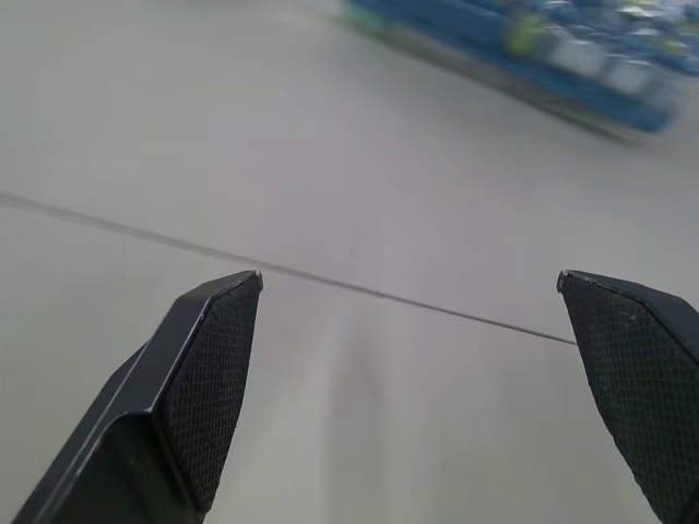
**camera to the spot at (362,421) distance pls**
approximately 14.9 cm

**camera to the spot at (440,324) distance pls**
approximately 18.1 cm

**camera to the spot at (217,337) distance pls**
approximately 7.4 cm

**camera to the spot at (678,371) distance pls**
approximately 6.4 cm

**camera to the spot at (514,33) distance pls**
approximately 29.0 cm

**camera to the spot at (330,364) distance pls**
approximately 16.1 cm

